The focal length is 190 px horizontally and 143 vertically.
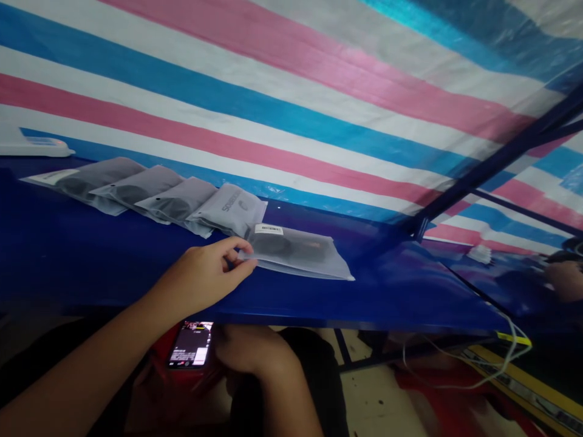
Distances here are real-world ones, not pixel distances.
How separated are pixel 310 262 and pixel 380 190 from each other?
0.414 meters

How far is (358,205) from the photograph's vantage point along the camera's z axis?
641 mm

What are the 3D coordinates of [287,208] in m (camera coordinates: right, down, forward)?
(-0.017, -0.046, 0.660)

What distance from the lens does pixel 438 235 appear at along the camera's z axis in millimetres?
791

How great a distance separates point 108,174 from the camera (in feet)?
1.009

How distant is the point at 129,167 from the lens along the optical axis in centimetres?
35.0

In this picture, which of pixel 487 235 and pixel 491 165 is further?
pixel 487 235

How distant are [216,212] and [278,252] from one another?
0.135m

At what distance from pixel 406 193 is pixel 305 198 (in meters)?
0.301

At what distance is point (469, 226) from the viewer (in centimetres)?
77.9

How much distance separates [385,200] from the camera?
0.618 m

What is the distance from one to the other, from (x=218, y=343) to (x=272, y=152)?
1.634 feet

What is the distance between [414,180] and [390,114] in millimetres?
272

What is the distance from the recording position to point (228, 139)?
442 millimetres

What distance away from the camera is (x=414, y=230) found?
675 millimetres

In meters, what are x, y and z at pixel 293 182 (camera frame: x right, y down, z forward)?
(0.005, -0.141, 0.563)

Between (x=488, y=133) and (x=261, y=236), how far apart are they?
2.006 ft

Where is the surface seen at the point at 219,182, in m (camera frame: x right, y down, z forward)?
(-0.206, -0.136, 0.524)

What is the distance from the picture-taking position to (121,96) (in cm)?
37.2
